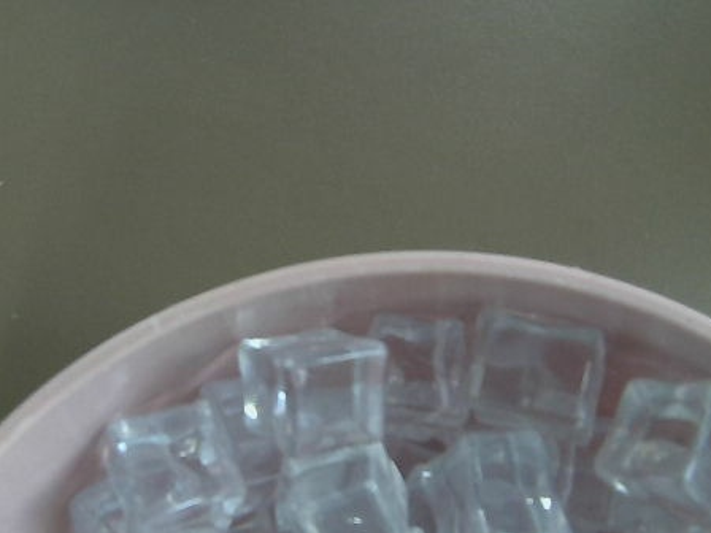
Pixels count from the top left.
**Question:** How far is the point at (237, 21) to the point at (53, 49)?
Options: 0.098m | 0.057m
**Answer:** 0.057m

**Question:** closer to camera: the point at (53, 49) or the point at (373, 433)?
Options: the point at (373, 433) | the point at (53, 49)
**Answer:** the point at (373, 433)

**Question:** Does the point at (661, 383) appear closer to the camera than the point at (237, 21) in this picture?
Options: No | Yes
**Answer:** Yes

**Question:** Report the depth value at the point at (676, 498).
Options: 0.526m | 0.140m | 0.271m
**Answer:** 0.140m

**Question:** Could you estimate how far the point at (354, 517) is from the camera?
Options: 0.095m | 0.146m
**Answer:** 0.146m

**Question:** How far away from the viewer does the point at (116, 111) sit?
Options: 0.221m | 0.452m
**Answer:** 0.221m

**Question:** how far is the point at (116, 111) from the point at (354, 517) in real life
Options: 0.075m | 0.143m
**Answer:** 0.143m

